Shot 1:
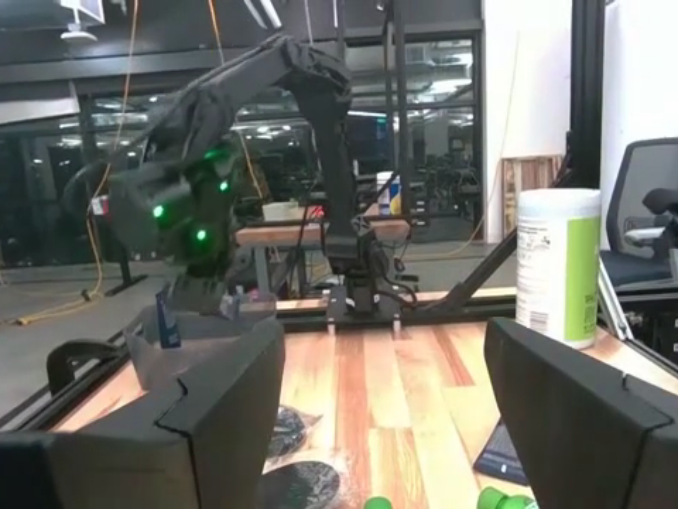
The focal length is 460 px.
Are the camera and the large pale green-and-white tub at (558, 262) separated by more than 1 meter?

No

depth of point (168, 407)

0.064 meters

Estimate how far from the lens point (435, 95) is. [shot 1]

3.743 meters

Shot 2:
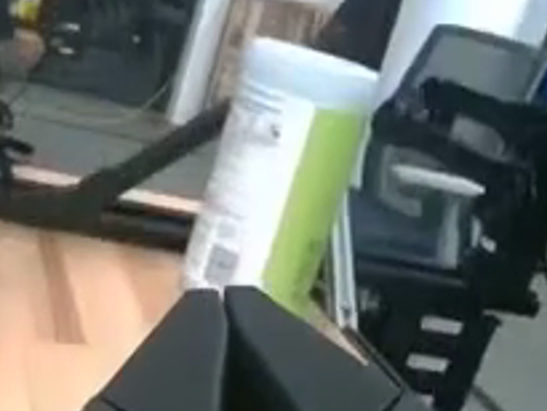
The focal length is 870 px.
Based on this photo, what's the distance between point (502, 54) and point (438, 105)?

1.443 meters

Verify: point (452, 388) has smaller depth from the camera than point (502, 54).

Yes

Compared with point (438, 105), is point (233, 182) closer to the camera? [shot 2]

Yes

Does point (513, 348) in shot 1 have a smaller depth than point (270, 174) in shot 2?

Yes

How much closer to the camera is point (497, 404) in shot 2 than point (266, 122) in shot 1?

0.562 meters

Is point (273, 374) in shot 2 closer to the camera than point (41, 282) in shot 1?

Yes

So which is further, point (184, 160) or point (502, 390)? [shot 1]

Point (184, 160)

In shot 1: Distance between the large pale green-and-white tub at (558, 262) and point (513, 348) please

0.562 meters

